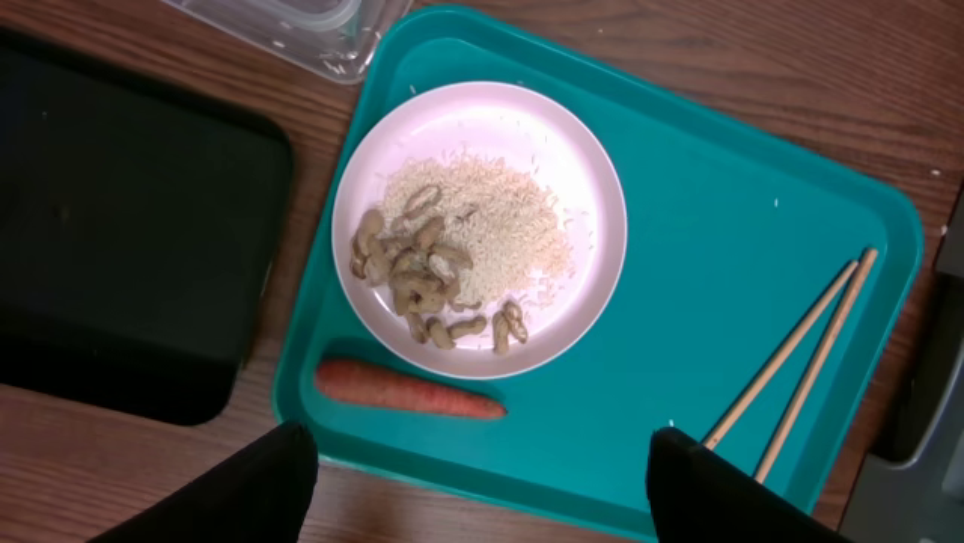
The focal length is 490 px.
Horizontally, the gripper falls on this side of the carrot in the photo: right
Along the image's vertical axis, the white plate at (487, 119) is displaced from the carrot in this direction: up.
